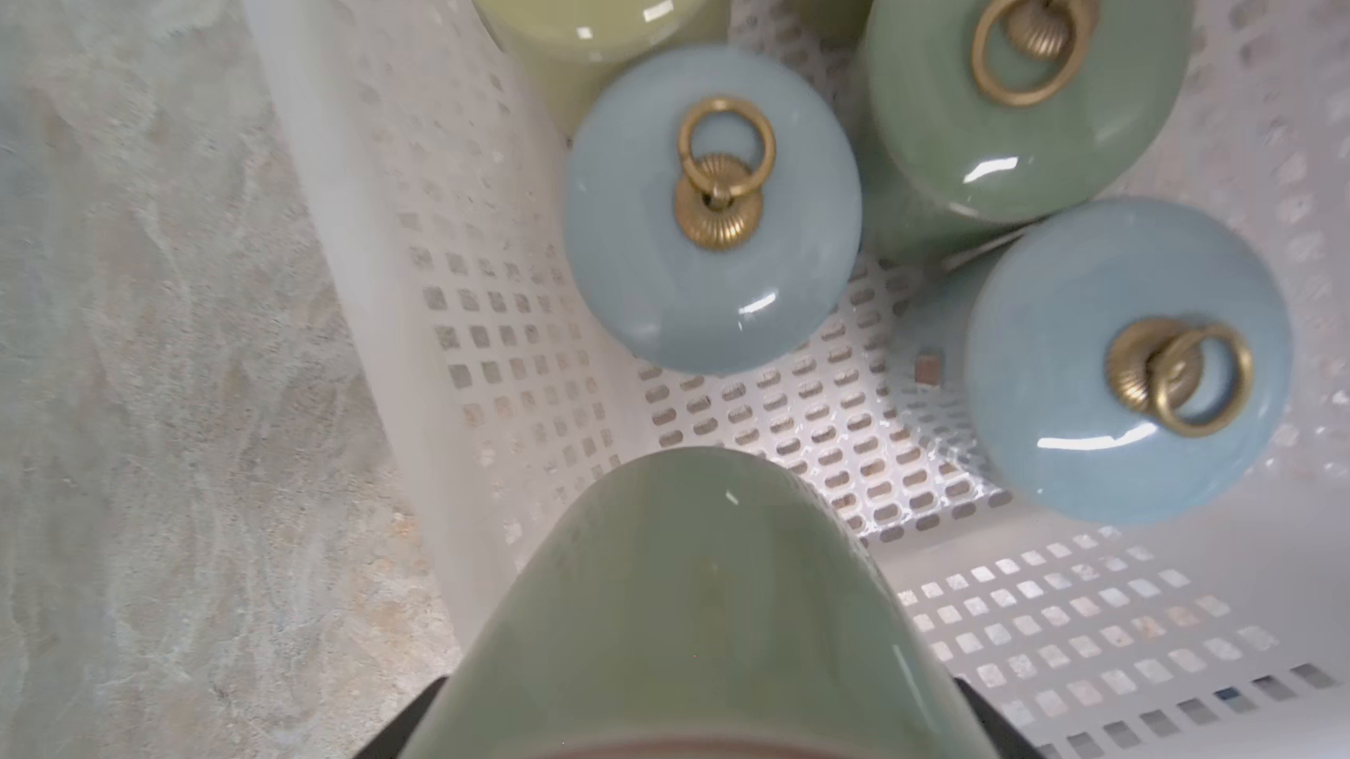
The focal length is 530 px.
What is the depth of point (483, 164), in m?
0.174
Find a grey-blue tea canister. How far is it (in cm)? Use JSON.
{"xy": [712, 226], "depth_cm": 12.6}
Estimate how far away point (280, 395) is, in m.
0.235
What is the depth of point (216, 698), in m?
0.246
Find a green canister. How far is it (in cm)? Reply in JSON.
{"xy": [1022, 58], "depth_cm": 12.8}
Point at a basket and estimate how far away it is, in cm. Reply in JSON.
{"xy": [1239, 660], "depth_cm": 15.0}
